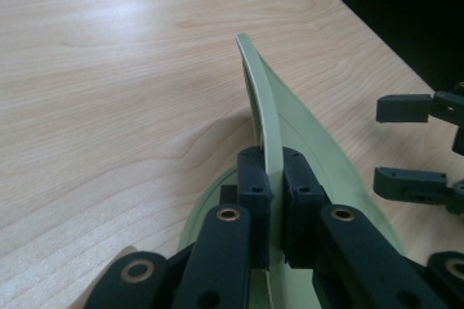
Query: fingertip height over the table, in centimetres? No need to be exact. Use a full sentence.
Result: To bring its tips level with the table, the hand must descend 7 cm.
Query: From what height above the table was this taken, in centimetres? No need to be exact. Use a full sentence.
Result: The camera is 16 cm above the table.
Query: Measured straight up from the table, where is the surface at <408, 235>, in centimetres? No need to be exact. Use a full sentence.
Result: The surface at <408, 235> is 0 cm above the table.
